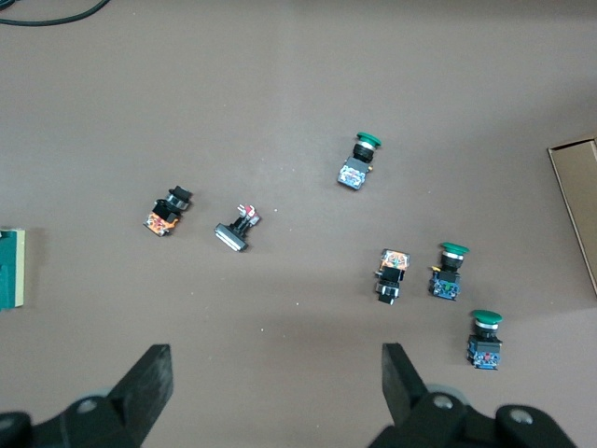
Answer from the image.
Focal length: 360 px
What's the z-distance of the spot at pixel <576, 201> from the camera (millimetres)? 499 mm.
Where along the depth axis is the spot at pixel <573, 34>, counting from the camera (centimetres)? 51.6 cm.
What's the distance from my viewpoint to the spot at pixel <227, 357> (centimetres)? 55.5 cm.
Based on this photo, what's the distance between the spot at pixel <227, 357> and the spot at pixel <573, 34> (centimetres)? 69.8 cm.
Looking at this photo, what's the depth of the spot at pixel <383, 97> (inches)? 21.0 in.
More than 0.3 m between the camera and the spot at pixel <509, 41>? Yes.
